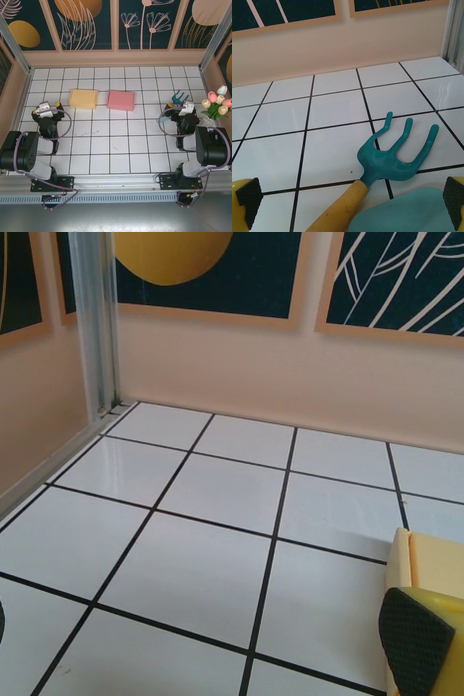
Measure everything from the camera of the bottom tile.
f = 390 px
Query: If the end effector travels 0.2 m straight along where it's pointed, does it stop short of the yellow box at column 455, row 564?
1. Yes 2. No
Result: 2
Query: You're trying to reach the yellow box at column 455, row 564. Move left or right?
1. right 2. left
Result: 1
